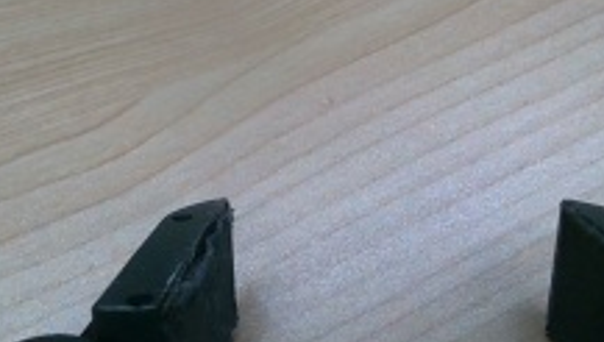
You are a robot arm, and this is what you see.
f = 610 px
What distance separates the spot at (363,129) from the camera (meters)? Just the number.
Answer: 0.130
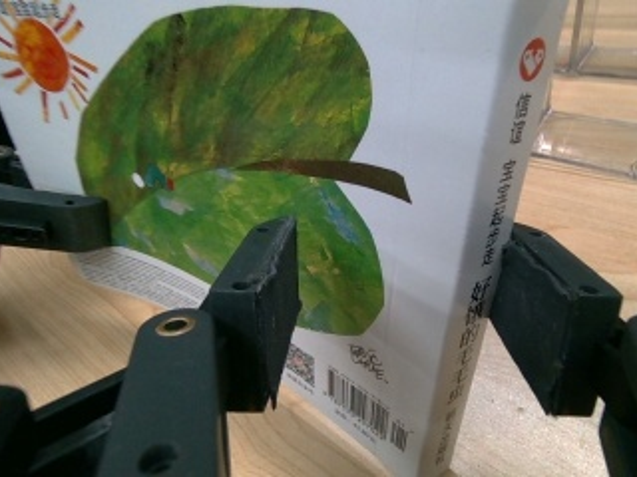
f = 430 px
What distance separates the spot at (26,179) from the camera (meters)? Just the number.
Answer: 0.194
